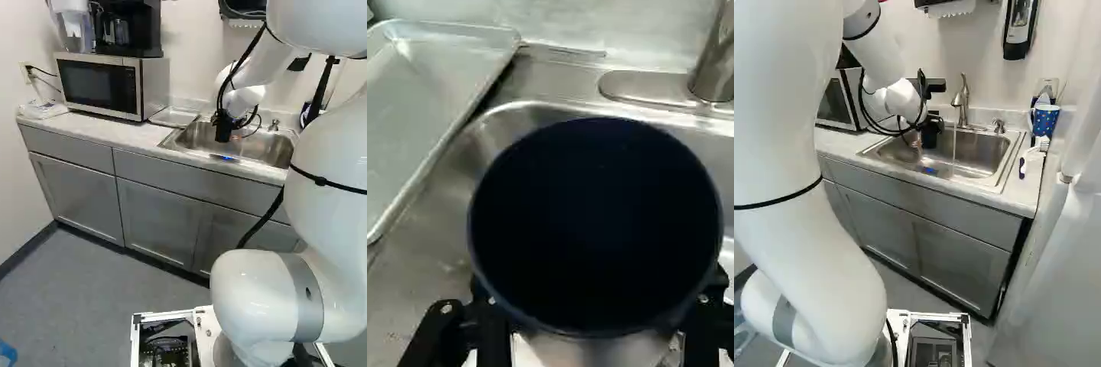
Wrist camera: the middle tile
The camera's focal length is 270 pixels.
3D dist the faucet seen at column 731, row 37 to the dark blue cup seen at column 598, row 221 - 19.9 cm
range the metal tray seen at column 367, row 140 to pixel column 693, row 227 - 35.6 cm
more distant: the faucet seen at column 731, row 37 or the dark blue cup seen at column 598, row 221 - The faucet
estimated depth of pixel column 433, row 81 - 38.6 cm
